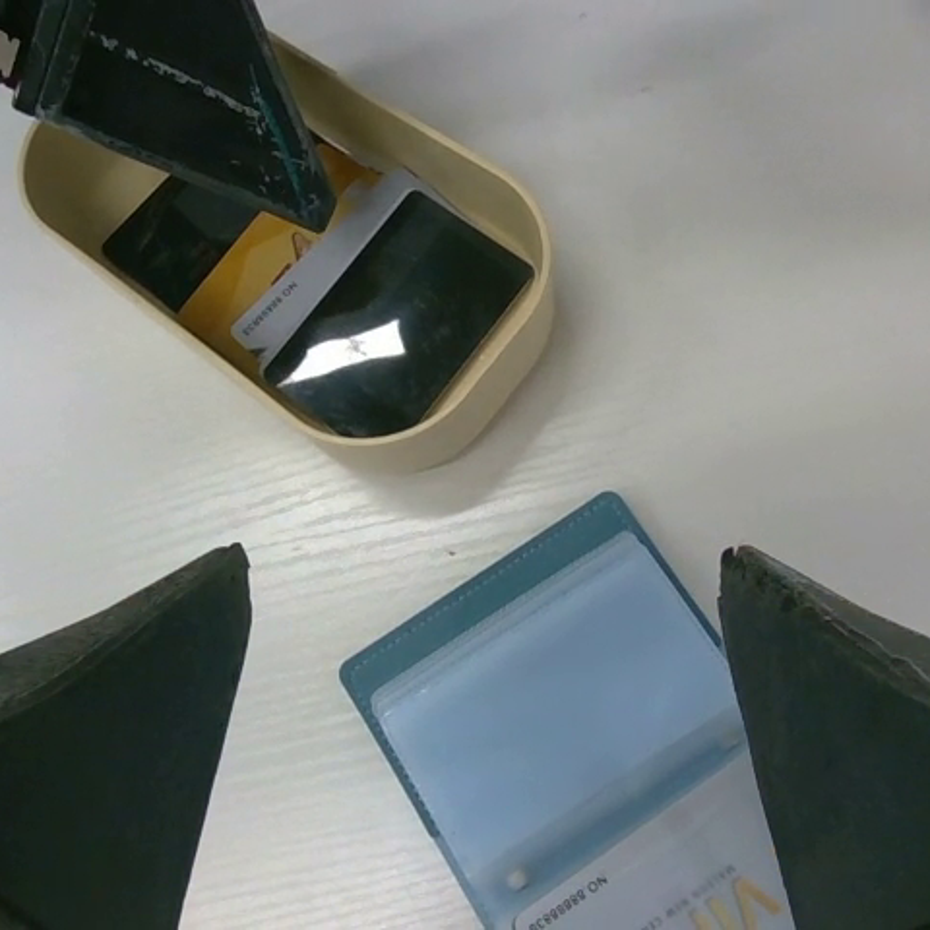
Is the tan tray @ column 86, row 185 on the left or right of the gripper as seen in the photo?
Left.
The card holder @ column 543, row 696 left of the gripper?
No.
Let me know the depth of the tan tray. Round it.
0.31 meters.
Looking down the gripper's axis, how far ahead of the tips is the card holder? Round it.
0.02 meters.
